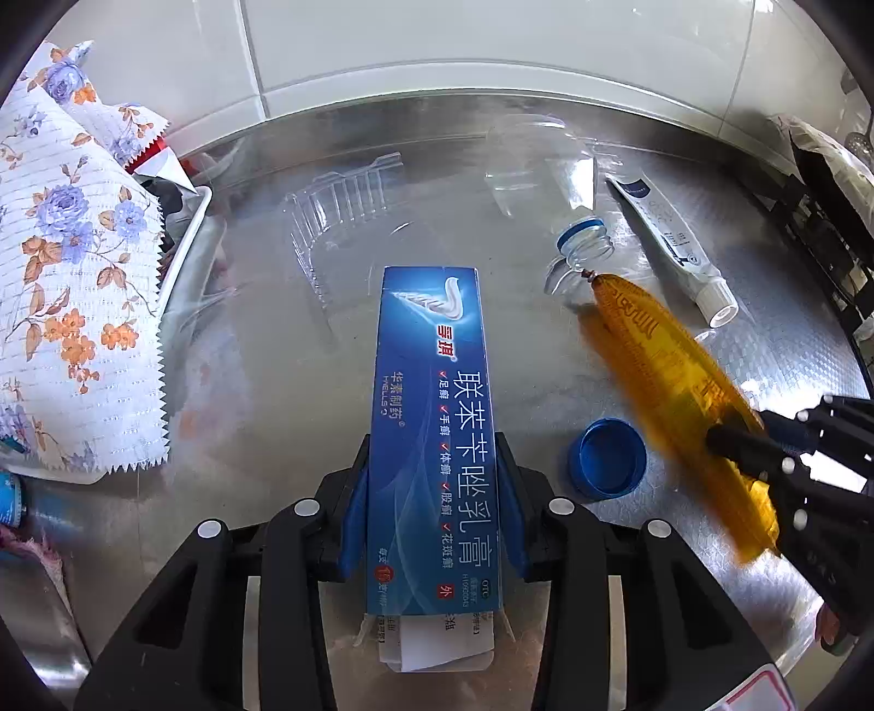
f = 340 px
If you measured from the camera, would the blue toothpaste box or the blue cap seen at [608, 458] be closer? Of the blue toothpaste box and the blue cap seen at [608, 458], nearest the camera position is the blue toothpaste box.
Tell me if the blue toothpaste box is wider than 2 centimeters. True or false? true
